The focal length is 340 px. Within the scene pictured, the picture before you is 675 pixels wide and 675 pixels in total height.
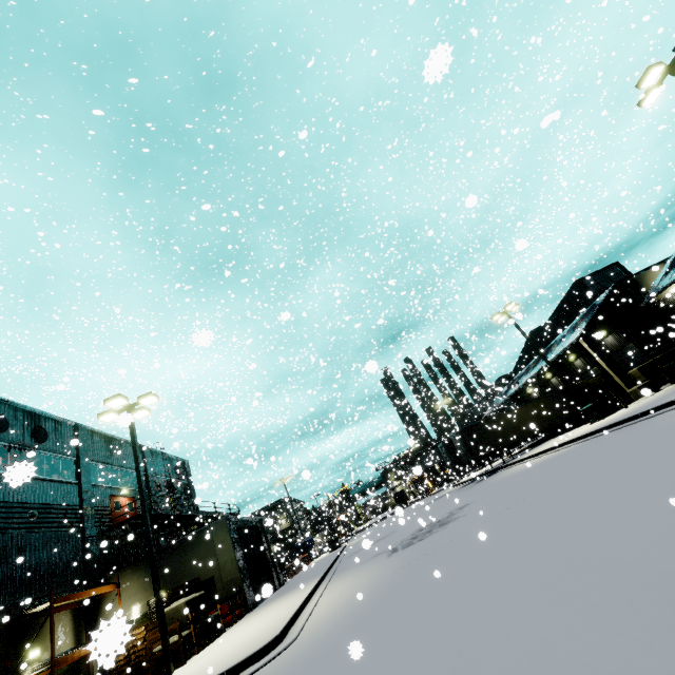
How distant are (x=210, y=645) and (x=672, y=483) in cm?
1562

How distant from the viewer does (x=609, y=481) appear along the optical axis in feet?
24.1

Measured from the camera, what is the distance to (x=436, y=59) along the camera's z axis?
4.55 ft

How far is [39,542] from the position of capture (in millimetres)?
17375

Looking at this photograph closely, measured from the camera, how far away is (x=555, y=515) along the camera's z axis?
6941 millimetres

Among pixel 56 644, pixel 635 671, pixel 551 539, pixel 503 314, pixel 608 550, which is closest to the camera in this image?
pixel 635 671

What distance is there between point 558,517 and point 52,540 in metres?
23.9

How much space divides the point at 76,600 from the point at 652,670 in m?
24.1

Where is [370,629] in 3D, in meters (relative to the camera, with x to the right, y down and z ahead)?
(0.59, 5.15, 5.96)

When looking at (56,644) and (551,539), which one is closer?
(551,539)

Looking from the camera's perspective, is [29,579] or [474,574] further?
[29,579]

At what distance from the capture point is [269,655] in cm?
757

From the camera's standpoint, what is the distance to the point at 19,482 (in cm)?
229

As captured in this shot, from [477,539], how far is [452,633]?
5026mm

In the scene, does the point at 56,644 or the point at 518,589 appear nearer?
the point at 518,589

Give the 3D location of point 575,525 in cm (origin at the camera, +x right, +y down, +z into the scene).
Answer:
(402, 318, 570)

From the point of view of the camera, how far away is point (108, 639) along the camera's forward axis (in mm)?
1534

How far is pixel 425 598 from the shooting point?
19.9 ft

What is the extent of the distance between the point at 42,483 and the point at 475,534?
2280 cm

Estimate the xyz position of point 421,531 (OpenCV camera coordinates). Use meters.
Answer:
(4.06, 9.36, 16.33)

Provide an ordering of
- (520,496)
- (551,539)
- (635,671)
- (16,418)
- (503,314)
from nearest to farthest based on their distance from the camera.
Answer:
(635,671) < (551,539) < (520,496) < (16,418) < (503,314)

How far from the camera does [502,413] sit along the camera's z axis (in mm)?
31219

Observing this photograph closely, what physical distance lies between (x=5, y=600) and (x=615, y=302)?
42538 mm
